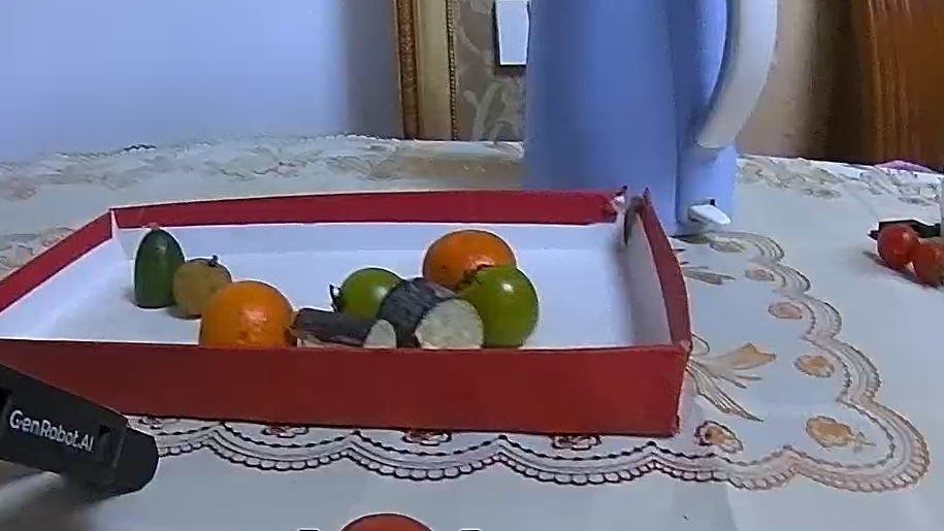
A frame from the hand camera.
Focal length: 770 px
What depth would a depth sensor at the camera report for the tray? Use mm.
246

Estimate the orange at [243, 313]'s real width, not how big it looks in the image. Use mm.
35

Along the viewing direction, how far away is the orange at [243, 313]? Use mm.
281

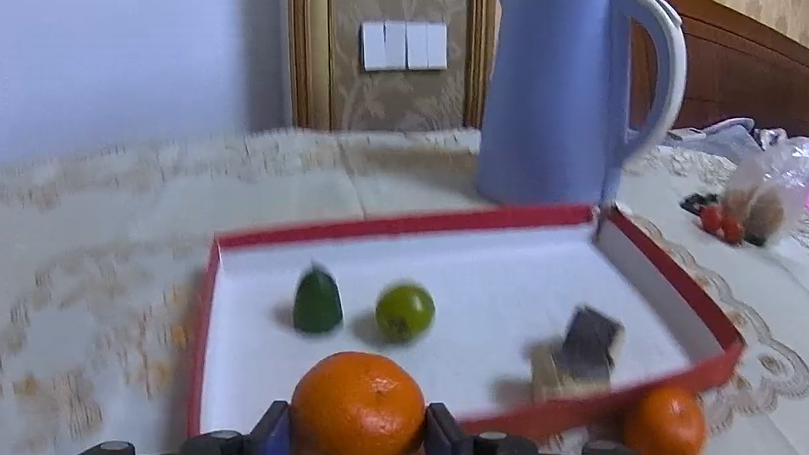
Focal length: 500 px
What depth would a depth sensor at the camera report for the plastic bag at [765, 194]? Use mm.
379

Estimate the dark green fruit at [317, 304]'s real width, not how big it looks in the image. Use mm.
26

Along the viewing direction, how far away is the dark green fruit at [317, 304]? Use mm.
292

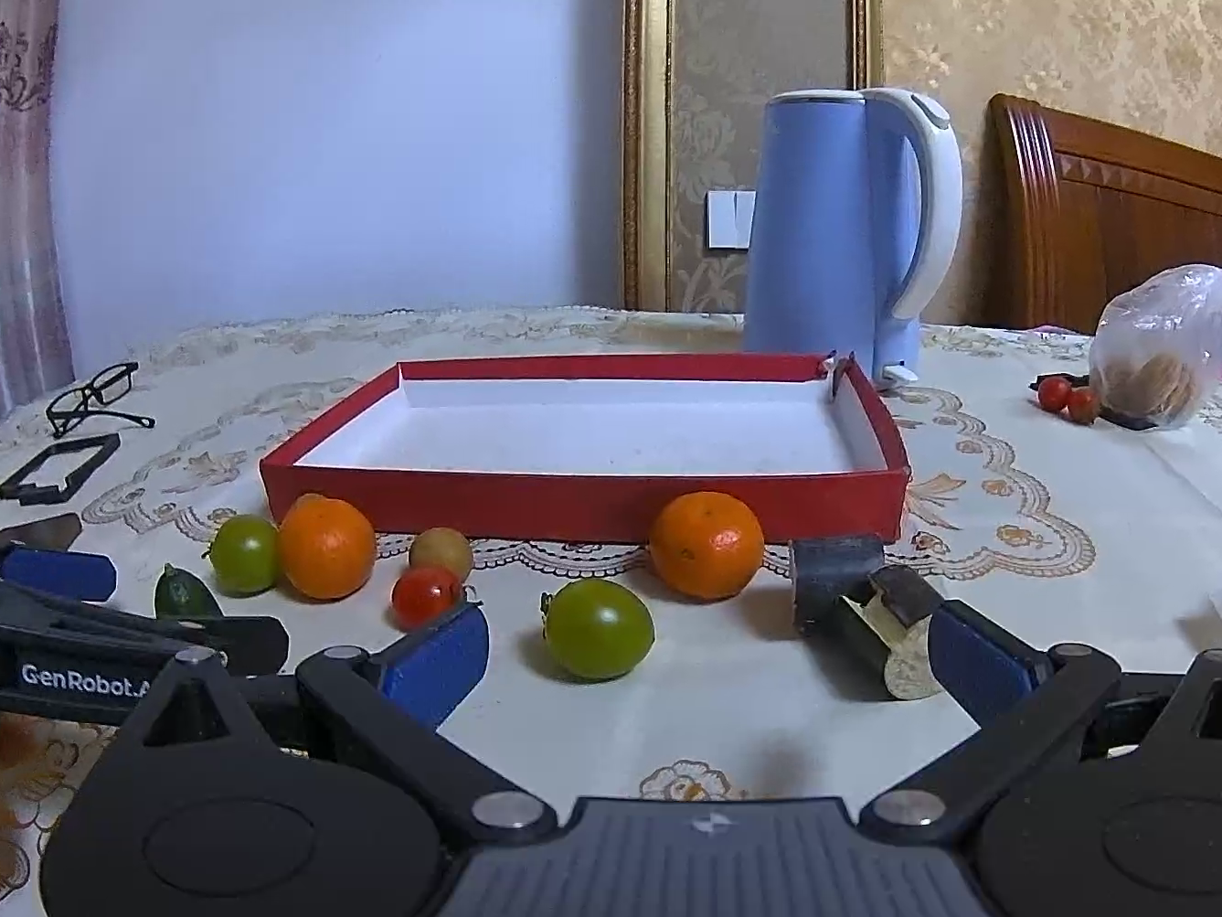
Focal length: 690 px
What depth would a depth sensor at the camera report for the shallow red box? Use mm.
394

Estimate the green tomato at [598, 625]'s real width, not how big it looks in the image. Use mm.
35

Along the viewing direction, how far away is the red cherry tomato at [425, 592]? Use mm.
228

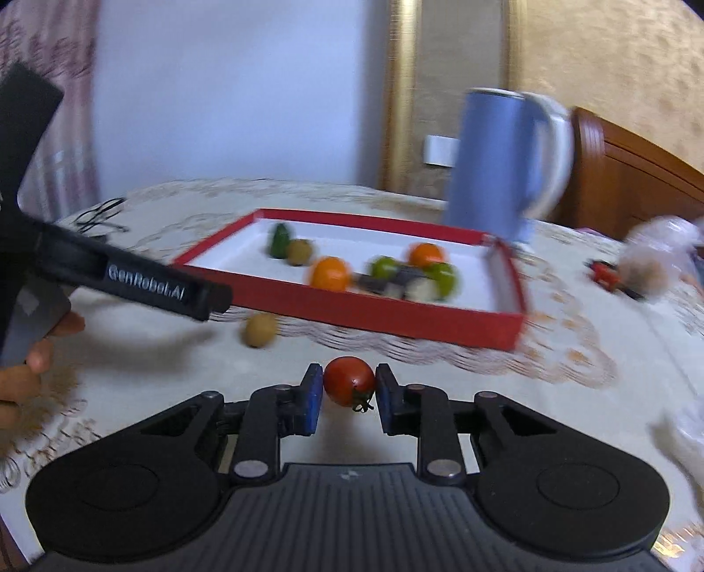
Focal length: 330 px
What depth would a depth sensor at the camera report for the tray? Use mm.
221

Estimate the small yellow fruit at [260, 330]'s real width, not how big it looks in the image. Use mm.
25

Along the viewing direction, how far away is the orange at [331, 273]? Use mm.
255

